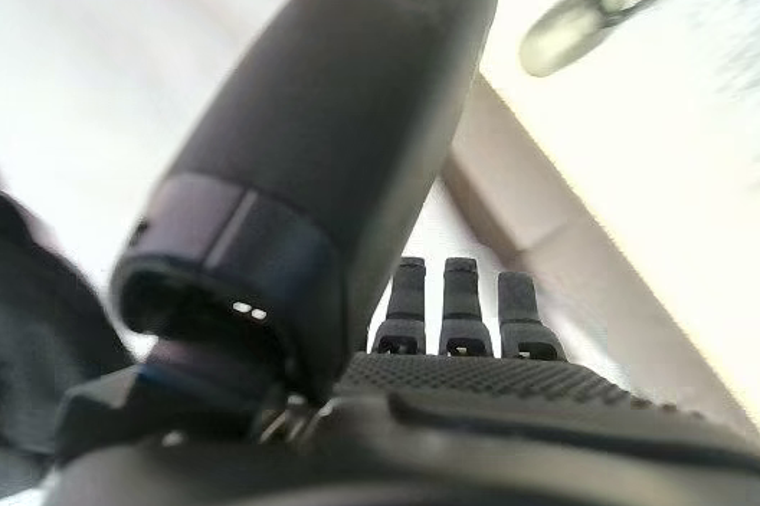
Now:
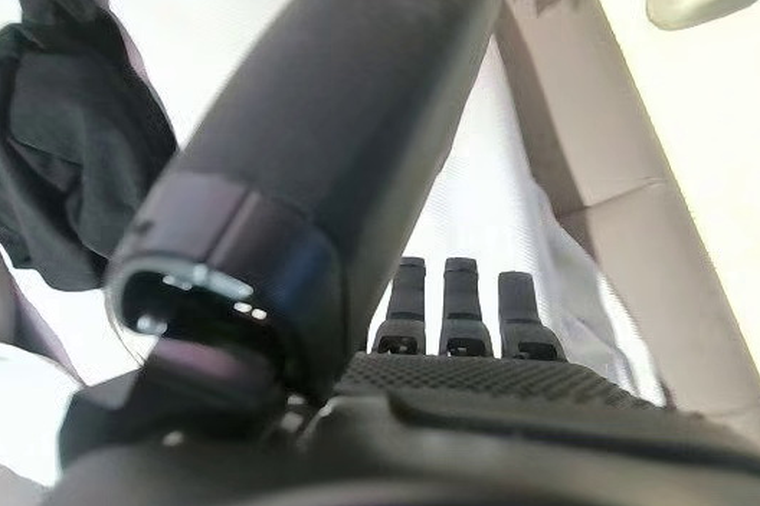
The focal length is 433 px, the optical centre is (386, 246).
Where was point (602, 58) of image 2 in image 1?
[501, 120]
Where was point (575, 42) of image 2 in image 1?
[474, 111]
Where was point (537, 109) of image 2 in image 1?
[458, 176]
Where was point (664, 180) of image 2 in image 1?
[583, 212]
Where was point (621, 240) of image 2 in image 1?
[563, 273]
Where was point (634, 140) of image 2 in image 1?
[547, 183]
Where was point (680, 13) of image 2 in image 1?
[548, 62]
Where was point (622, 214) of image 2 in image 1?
[557, 250]
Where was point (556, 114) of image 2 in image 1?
[475, 176]
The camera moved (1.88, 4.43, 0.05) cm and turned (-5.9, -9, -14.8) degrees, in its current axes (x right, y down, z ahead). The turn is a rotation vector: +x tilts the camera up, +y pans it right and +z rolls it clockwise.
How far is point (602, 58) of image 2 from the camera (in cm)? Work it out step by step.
Match in image 1: (501, 120)
Lens distortion: small
Corrected for the turn = (501, 120) rotated by (5.9, 9, 14.8) degrees = (621, 107)
Disparity in y = 107 − 58 = 49 px
Pixels from centre = 107 − 246 = -139 px
Depth = (focal length × move down − pixels from centre × move ahead) / disparity = (433 × 4.43 − (-139) × 0.05) / 49 = (1918.19 − (-6.95)) / 49 = 1925.14 / 49 = 39.3 cm
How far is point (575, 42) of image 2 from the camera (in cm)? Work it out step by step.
Match in image 1: (474, 111)
Lens distortion: small
Corrected for the turn = (474, 111) rotated by (5.9, 9, 14.8) degrees = (593, 91)
Disparity in y = 91 − 42 = 49 px
Pixels from centre = 91 − 246 = -155 px
Depth = (focal length × move down − pixels from centre × move ahead) / disparity = (433 × 4.43 − (-155) × 0.05) / 49 = (1918.19 − (-7.75)) / 49 = 1925.94 / 49 = 39.3 cm
